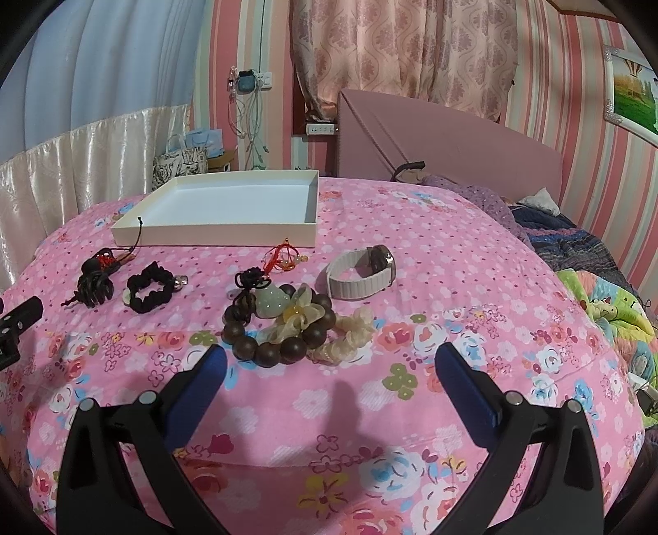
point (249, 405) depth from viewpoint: 152 millimeters
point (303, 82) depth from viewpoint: 997 millimeters
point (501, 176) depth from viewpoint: 1337 millimeters
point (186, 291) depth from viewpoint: 242 millimeters
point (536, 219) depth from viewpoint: 1150 millimeters
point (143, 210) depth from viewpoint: 369 millimeters
